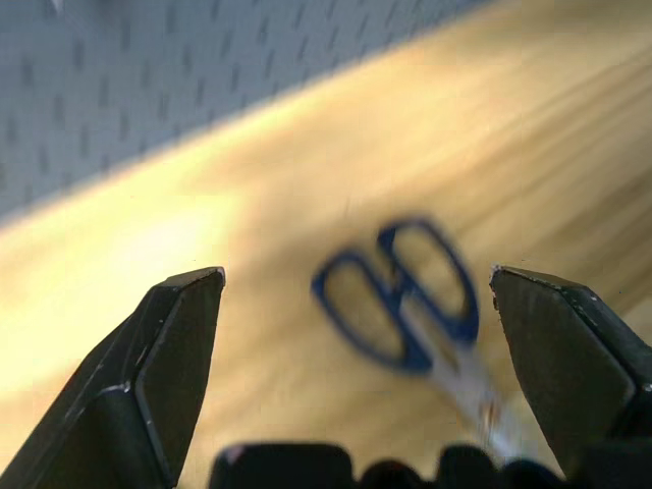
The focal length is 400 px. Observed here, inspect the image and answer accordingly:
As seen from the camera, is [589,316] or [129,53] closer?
[589,316]

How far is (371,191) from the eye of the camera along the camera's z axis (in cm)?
24.8

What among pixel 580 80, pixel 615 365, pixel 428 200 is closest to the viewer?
pixel 615 365

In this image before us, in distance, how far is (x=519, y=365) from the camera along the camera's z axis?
0.09m

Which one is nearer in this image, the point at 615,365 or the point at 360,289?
the point at 615,365

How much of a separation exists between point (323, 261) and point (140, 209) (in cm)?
12.1

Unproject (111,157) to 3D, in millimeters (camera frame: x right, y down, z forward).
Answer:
(-136, -57, 252)

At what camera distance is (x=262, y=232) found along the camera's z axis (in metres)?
0.24

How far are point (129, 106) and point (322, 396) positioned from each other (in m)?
0.20

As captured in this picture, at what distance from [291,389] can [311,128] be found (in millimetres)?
164

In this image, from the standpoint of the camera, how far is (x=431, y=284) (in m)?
0.22

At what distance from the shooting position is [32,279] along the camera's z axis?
23.7cm

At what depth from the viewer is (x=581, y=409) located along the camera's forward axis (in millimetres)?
72

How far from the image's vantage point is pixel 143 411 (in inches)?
2.46

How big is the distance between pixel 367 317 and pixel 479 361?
62 mm

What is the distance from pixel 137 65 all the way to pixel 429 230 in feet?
0.61

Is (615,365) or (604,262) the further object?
(604,262)

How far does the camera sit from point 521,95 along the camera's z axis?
27.6 cm

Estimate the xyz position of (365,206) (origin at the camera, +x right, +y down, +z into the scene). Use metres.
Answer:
(0.024, -0.024, 0.244)

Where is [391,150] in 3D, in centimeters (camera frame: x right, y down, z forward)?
(4.3, -6.2, 25.9)

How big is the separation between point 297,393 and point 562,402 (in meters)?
0.15

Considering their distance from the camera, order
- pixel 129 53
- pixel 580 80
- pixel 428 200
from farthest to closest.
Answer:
pixel 580 80, pixel 428 200, pixel 129 53

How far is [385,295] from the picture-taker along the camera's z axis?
222 millimetres
